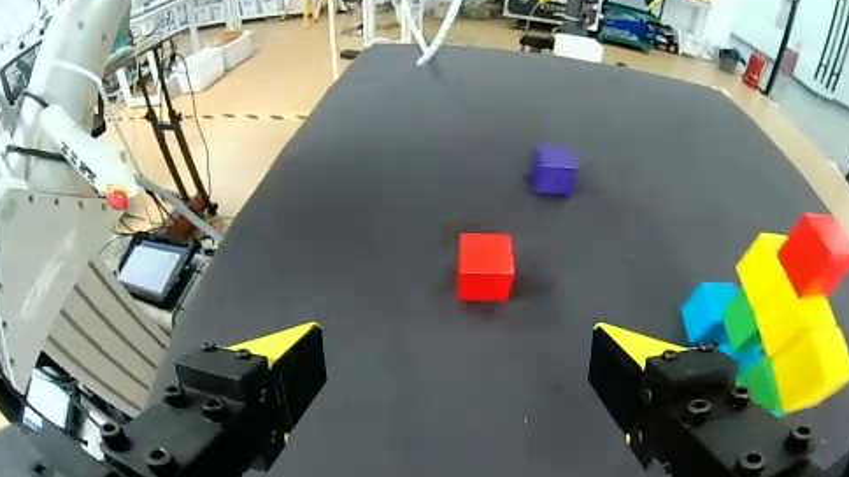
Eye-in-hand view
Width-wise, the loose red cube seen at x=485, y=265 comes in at 3 cm.
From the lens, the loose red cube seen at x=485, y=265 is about 21 cm away.
